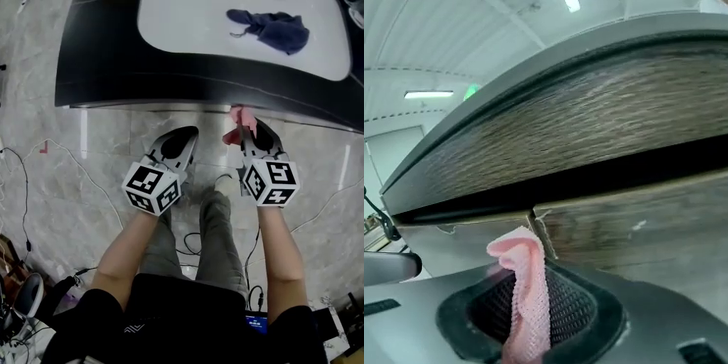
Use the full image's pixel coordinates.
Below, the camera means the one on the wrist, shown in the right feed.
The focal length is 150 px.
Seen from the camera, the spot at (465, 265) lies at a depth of 18.4 centimeters.
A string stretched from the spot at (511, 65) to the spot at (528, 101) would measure 417.4 centimeters.
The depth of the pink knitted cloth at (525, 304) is 7.5 centimeters.
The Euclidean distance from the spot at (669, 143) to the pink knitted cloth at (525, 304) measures 12.3 centimeters.
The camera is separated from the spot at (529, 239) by 9.8 centimeters.
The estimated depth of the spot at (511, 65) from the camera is 304.5 centimeters.
